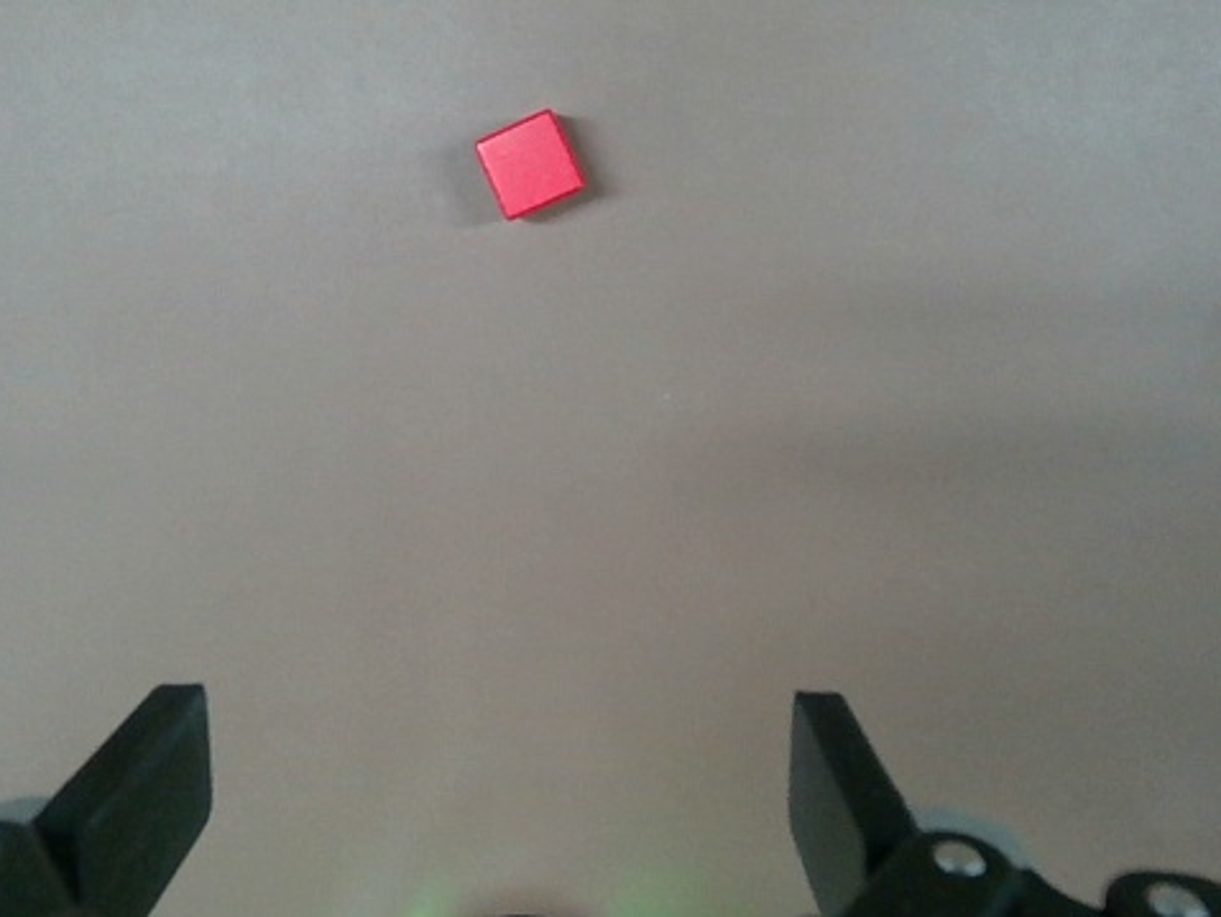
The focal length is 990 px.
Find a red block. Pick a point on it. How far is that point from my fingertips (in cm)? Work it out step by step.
Where the fingertips would meet: pixel (502, 753), depth ≈ 16.4 cm
Red block: pixel (532, 164), depth ≈ 56.6 cm
Forward = object depth − fingertip depth = 56.6 − 16.4 = 40.2 cm
Right of the fingertips ≈ -0.8 cm
Down from the fingertips ≈ -18.5 cm
Straight-line distance = √(forward² + right² + down²) = √(40.2² + (-0.8)² + (-18.5)²) = 44.3 cm
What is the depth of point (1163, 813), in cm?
68.9
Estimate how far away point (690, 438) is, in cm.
64.8
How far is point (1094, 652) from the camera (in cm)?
66.8
